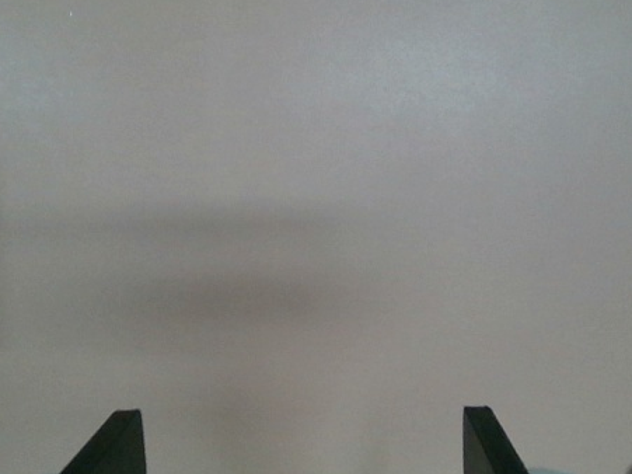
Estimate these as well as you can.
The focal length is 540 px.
Say the depth of the surface at (46,303). Answer in centimeters. -> 69.3
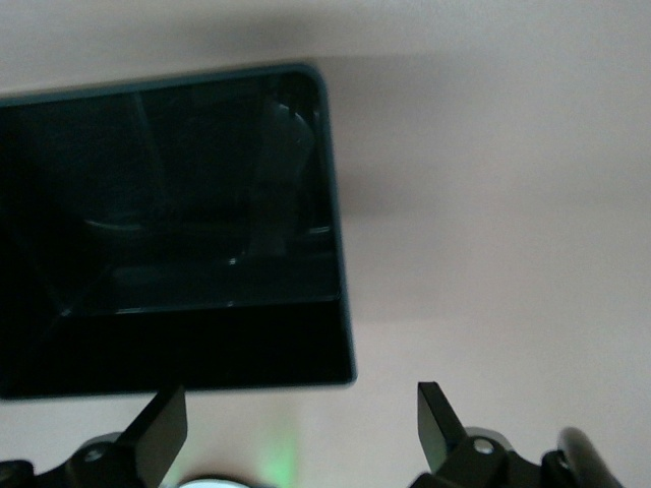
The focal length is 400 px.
Say the depth of the surface at (258,334). Answer in centimeters. -> 35.3
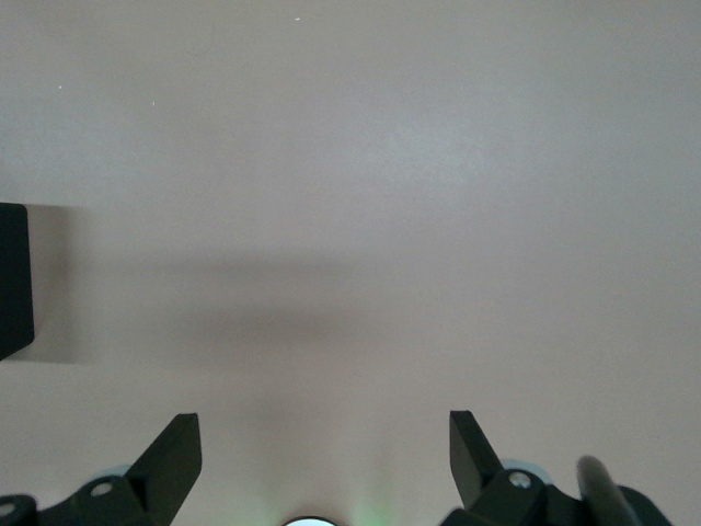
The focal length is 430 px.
Say the depth of the surface at (93,422). Answer in centimeters. -> 70.5
